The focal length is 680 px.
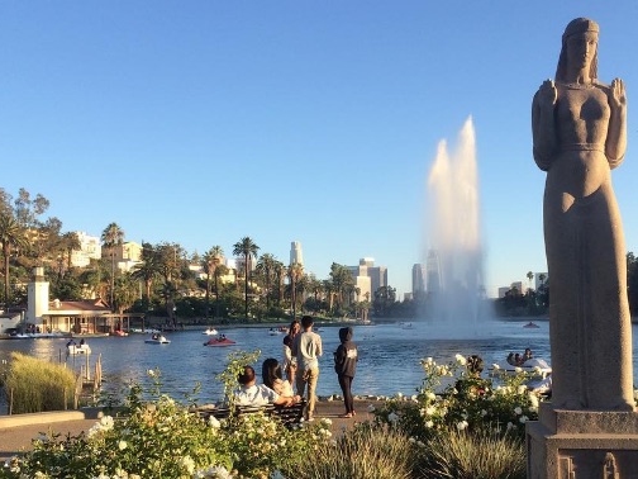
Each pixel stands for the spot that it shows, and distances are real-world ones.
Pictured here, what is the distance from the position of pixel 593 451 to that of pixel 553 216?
70.6 inches

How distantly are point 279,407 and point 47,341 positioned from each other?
71432 millimetres

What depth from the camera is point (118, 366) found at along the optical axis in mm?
43061

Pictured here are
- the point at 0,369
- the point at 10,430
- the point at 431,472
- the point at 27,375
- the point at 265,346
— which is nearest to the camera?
the point at 431,472

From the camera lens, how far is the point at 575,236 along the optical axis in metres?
5.28

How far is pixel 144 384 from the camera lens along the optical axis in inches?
1146

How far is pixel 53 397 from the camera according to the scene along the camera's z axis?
18141 millimetres

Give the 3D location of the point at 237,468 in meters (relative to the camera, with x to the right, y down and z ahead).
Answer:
(-0.71, 1.99, 5.97)

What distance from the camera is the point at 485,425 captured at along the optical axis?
7513mm

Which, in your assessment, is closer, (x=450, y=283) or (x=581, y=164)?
(x=581, y=164)

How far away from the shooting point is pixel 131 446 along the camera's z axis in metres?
5.07

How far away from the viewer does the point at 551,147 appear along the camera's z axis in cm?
548

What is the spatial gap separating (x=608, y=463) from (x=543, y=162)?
2350 mm

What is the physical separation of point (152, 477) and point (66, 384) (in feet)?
49.3

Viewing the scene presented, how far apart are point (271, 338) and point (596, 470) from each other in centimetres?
7583

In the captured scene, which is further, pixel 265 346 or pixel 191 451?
pixel 265 346

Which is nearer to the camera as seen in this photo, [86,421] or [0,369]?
[86,421]

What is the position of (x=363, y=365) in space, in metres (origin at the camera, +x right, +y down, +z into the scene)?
(2.61, 7.31, 39.51)

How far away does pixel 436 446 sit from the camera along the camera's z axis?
6.61 m

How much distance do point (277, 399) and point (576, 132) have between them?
5.88 meters

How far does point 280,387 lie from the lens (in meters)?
10.3

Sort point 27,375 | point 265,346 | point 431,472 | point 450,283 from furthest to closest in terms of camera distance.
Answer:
point 450,283 > point 265,346 > point 27,375 > point 431,472

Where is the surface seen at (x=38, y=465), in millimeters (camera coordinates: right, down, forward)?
(-2168, 1749, 5340)
